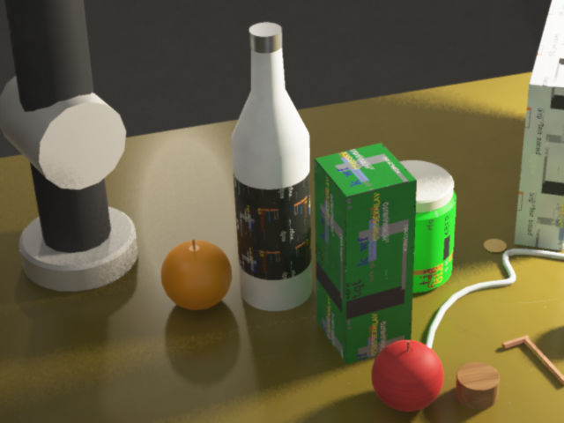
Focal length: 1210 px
how far away is the cylinder at (x=477, y=385) from the camera in this shot
Measure in metres. A rough figure will do. Answer in a sentence. Answer: By my estimate, the cylinder at (x=477, y=385) is 1.1 meters from the camera.
How far into the scene is the coin at (x=494, y=246), counting from the camera? Measure in metres. A rough figure will do. Answer in a sentence. Answer: The coin at (x=494, y=246) has a depth from the camera of 1.3 meters.
Please report how much more distance separates the camera from point (x=400, y=154) than from the hex key at (x=537, y=352). Measure in metres. A rough figure will do. Answer in a sentence. Answer: From the camera, point (x=400, y=154) is more distant than the hex key at (x=537, y=352) by 0.3 meters.
So how far away from us is point (x=555, y=106) in this picture? Measure in metres. A rough figure will do. Answer in a sentence. Answer: Along the camera's viewing axis, point (x=555, y=106) is 1.2 meters out.
Say how far the cylinder at (x=477, y=385) is from point (x=504, y=3). Measure in metres. A rough figure will do. Answer in a sentence. Answer: The cylinder at (x=477, y=385) and point (x=504, y=3) are 2.6 meters apart.
Tell me which of point (x=518, y=10) and point (x=136, y=248) sits nearer to the lens. Answer in a sentence. Answer: For point (x=518, y=10) versus point (x=136, y=248), closer to the camera is point (x=136, y=248).
How far back from the lens is point (x=504, y=3)? Measure in metres. A rough figure will do. Answer in a sentence. Answer: The camera's distance to point (x=504, y=3) comes out to 3.6 meters.
If I drew a straight line from the hex key at (x=537, y=352) to the coin at (x=494, y=246), how long would it be? Measure in metres. A rough figure will do. Reply in plain English. Answer: Straight-line distance, the hex key at (x=537, y=352) to the coin at (x=494, y=246): 0.2 meters.
